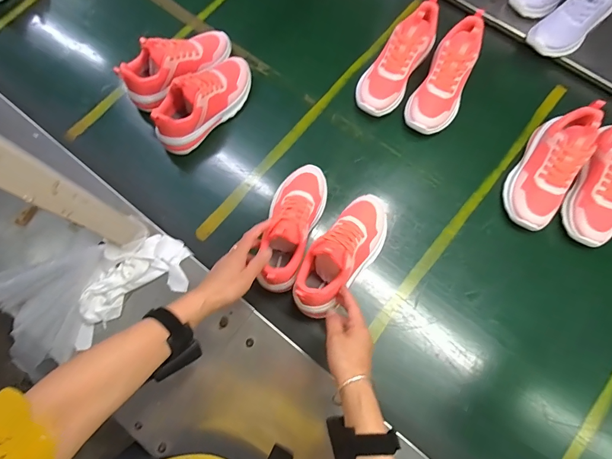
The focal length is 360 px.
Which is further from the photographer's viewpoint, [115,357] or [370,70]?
[370,70]

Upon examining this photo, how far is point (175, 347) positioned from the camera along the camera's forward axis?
44.2 cm

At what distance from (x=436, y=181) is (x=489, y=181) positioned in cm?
9.8

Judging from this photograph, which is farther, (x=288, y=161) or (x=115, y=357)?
(x=288, y=161)

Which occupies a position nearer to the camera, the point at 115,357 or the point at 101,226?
the point at 115,357

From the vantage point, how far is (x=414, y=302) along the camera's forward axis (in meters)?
0.640

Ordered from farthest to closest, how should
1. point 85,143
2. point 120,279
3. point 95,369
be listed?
point 85,143
point 120,279
point 95,369

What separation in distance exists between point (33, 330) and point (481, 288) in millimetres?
752

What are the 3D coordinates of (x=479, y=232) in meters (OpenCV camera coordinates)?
(0.316, 0.005, 0.672)

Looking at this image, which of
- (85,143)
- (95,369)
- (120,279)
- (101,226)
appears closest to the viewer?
(95,369)

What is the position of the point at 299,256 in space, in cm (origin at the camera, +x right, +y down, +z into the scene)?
(-1.2, 4.3, 57.6)

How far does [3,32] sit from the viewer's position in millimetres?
768

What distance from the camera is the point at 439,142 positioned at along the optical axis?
0.722 metres

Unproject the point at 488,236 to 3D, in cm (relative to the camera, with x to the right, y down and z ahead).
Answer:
(33.0, 1.3, 66.8)

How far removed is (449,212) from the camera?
0.689 m

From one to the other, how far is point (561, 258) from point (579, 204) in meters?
0.101

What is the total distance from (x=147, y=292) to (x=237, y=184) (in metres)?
0.254

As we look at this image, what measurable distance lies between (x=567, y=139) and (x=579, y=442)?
0.489 metres

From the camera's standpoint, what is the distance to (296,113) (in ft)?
2.477

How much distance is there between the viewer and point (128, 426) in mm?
540

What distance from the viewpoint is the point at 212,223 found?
0.664 m

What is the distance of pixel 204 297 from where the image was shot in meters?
0.461

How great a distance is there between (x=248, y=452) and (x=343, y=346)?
0.315 metres
